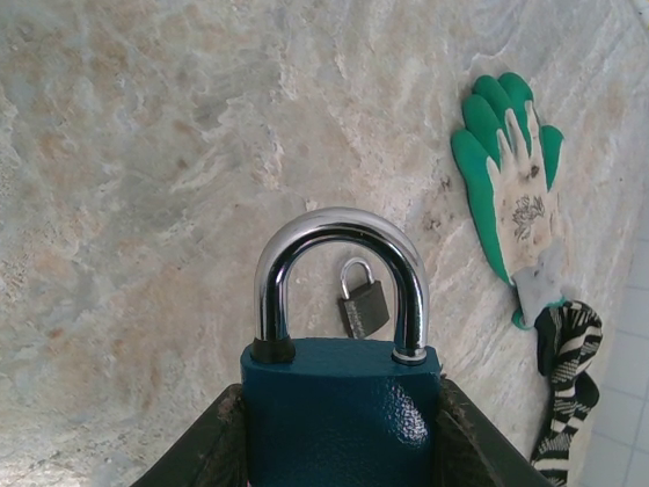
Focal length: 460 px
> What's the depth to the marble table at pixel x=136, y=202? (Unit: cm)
The depth is 21.0 cm.
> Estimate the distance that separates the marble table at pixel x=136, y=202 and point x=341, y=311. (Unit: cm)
About 13.8 cm, straight-line.
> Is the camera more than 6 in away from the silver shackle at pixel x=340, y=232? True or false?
false
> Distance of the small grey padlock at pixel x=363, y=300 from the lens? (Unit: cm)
Maybe 28.3 cm.
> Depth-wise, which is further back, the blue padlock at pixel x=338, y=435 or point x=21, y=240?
I'd go with point x=21, y=240.
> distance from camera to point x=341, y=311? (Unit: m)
It's about 0.285 m away.
